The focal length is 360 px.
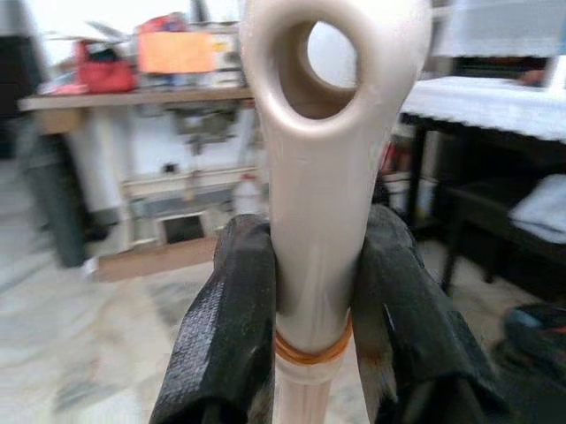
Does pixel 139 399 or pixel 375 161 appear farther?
pixel 139 399

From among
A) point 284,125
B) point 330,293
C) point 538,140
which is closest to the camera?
point 284,125

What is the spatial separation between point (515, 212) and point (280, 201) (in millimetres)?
1018

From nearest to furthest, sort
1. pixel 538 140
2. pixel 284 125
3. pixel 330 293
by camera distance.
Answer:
1. pixel 284 125
2. pixel 330 293
3. pixel 538 140

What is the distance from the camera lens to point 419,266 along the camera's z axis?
0.237ft

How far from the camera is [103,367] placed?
40.64 inches

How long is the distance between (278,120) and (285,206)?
1.8 cm

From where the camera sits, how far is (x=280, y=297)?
0.089 meters

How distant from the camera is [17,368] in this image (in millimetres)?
1028

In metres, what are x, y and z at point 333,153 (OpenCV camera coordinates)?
(0.008, -0.010, 0.062)

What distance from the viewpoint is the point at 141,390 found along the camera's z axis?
0.967 meters

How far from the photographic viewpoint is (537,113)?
912 mm

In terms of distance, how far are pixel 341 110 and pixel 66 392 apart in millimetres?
1190

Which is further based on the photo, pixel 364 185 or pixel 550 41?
pixel 550 41

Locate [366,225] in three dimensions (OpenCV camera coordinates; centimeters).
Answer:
(1.7, 0.3, 7.8)

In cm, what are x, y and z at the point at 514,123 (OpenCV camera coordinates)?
(61.1, -24.2, 96.2)

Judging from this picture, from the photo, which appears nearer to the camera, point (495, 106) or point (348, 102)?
point (348, 102)

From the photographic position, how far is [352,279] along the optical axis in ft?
0.274

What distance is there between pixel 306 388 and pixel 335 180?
7.5cm

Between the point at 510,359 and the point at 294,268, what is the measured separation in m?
0.981

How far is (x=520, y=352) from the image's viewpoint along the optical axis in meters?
0.836

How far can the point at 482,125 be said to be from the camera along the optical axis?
104.5 centimetres

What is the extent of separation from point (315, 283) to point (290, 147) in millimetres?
33
